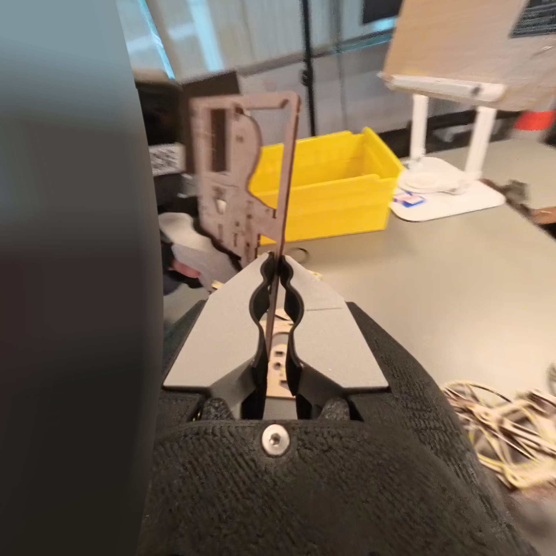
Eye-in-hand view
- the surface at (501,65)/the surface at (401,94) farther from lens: the surface at (401,94)
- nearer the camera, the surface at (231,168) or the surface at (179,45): the surface at (231,168)
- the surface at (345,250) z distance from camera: 37.8 centimeters
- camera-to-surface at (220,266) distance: 16.4 centimeters
